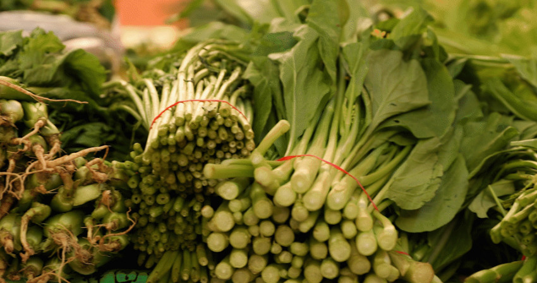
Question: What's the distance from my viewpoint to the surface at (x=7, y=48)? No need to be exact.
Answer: Looks like 0.58 m.

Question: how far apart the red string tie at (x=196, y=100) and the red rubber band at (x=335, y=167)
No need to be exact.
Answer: Roughly 0.15 m.

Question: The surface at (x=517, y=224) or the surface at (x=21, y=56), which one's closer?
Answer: Going with the surface at (x=517, y=224).

